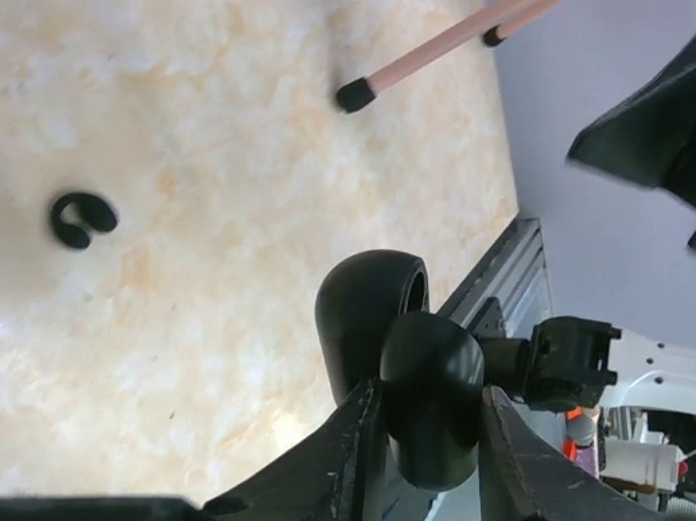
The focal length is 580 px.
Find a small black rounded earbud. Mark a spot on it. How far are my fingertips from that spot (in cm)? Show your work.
Where the fingertips would meet: at (429, 399), depth: about 14.9 cm
Small black rounded earbud: at (97, 214), depth: about 25.7 cm
Ahead = object depth - fingertip depth = 25.7 - 14.9 = 10.8 cm
Right of the fingertips: about -14.8 cm
Down from the fingertips: about -6.8 cm
Total distance = sqrt(ahead^2 + right^2 + down^2) = sqrt(10.8^2 + (-14.8)^2 + (-6.8)^2) = 19.5 cm
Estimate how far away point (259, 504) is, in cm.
7.4
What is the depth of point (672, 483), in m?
1.11
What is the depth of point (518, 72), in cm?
74.5
